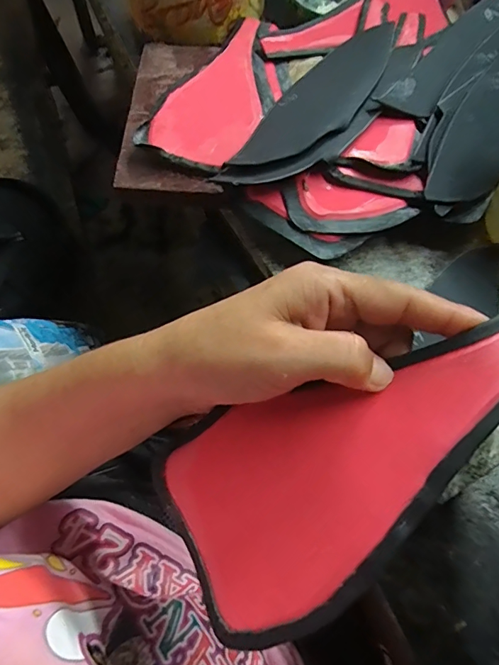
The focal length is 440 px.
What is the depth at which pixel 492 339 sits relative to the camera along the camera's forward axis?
0.180m

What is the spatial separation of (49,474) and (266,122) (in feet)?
0.996

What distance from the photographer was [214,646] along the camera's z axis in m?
0.270

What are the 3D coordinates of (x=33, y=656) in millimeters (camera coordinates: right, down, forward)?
(-99, 148, 201)

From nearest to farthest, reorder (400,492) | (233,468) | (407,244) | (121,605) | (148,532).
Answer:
(400,492) → (233,468) → (121,605) → (148,532) → (407,244)

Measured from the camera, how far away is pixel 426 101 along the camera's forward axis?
0.359 meters

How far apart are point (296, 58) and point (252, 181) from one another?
6.57 inches

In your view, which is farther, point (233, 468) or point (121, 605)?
point (121, 605)

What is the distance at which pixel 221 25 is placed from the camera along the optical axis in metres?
0.446

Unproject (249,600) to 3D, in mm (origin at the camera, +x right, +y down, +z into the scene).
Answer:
(0, 113, 186)

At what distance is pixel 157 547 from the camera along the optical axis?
1.033ft

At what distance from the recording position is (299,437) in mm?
197

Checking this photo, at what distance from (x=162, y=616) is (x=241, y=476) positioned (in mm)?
132

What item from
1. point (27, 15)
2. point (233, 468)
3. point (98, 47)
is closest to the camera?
point (233, 468)

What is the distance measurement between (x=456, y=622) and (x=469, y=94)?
37.5cm

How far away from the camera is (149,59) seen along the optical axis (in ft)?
1.345

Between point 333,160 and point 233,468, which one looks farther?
point 333,160

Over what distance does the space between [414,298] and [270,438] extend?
0.289 ft

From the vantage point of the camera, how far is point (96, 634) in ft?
0.814

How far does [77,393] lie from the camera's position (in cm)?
21.8

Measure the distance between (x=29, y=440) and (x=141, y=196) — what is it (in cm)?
110.8

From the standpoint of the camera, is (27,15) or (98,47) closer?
(27,15)

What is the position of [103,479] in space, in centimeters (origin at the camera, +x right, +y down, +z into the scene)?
(-11.6, 11.7, 34.8)
